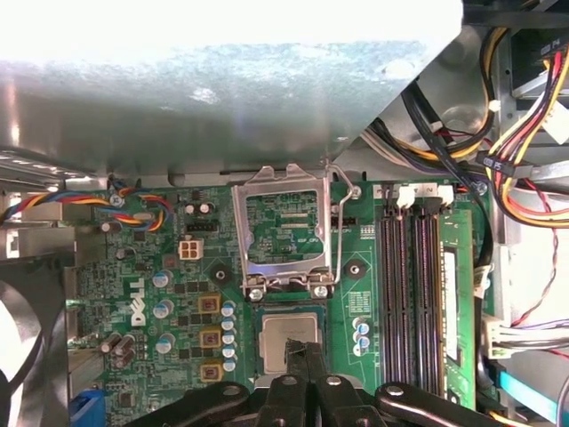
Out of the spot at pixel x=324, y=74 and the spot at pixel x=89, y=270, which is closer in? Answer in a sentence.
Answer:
Of the spot at pixel x=324, y=74 and the spot at pixel x=89, y=270, the camera is closer to the spot at pixel x=324, y=74.
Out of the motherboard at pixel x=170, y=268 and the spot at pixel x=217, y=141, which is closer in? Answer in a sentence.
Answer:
Of the motherboard at pixel x=170, y=268 and the spot at pixel x=217, y=141, the camera is closer to the spot at pixel x=217, y=141.
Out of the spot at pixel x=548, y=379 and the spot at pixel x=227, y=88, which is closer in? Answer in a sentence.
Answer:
Of the spot at pixel x=548, y=379 and the spot at pixel x=227, y=88, the camera is closer to the spot at pixel x=227, y=88.
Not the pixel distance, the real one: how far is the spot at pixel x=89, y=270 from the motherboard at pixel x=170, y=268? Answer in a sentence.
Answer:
Measured in 3D, the distance from the spot at pixel x=89, y=270 to the motherboard at pixel x=170, y=268 is 4.5 centimeters.
